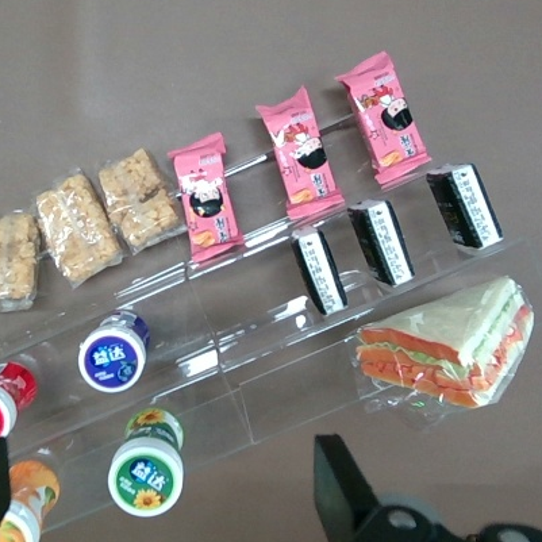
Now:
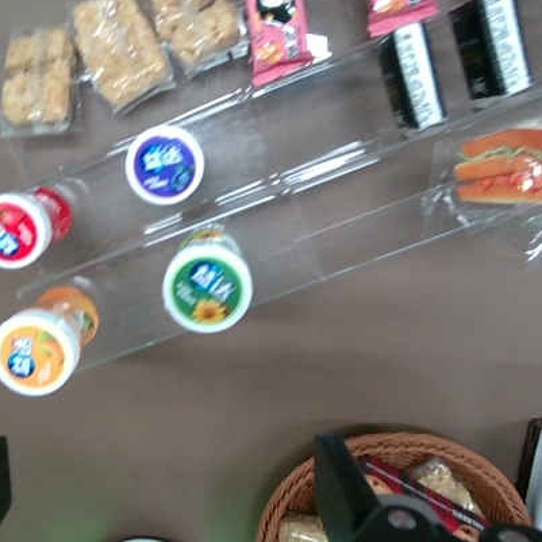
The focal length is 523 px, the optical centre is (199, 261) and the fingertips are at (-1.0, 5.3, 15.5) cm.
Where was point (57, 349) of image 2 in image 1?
[19, 536]
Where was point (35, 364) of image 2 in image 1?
out of view
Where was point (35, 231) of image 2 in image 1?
[2, 418]
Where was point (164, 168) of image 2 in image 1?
[110, 363]
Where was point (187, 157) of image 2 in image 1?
[130, 353]
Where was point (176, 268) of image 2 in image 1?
[118, 464]
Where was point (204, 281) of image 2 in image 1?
[143, 474]
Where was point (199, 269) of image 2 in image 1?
[137, 465]
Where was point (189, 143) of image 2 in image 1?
[131, 342]
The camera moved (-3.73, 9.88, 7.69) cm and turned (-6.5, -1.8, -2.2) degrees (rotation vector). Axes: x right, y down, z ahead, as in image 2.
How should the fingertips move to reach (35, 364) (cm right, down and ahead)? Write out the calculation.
In image 1: out of view, so can't triangulate
Estimated depth ≈ 33.3 cm
Right of the camera = (x - centre x) × depth / focal length = (35 - 199) × 33.3 / 523 = -10.4 cm
Down from the camera = (y - centre y) × depth / focal length = (364 - 261) × 33.3 / 523 = 6.6 cm
Offset = (right, down, depth) - fingertips = (-10.4, 6.6, 33.3) - (-1.0, 5.3, 15.5) = (-9.4, 1.3, 17.8) cm
Between the fingers? no
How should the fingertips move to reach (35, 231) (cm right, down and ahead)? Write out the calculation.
In image 1: (2, 418)
Lens distortion: small
With the camera's turn undone = (2, 418) rotated by (6.5, 1.8, 2.2) degrees = (21, 347)
Shift in y = 347 - 231 = 116 px
Pixels from centre = 347 - 261 = 86 px
Depth = (focal length × move down - pixels from centre × move ahead) / shift = (523 × 9.88 - 86 × 7.69) / 116 = (5167.24 - 661.34) / 116 = 4505.9 / 116 = 38.8 cm
Right of the camera = (x - centre x) × depth / focal length = (35 - 199) × 38.8 / 523 = -12.2 cm
Down from the camera = (y - centre y) × depth / focal length = (231 - 261) × 38.8 / 523 = -2.2 cm
Offset = (right, down, depth) - fingertips = (-12.2, -2.2, 38.8) - (-1.0, 5.3, 15.5) = (-11.2, -7.5, 23.3) cm
Between the fingers? no
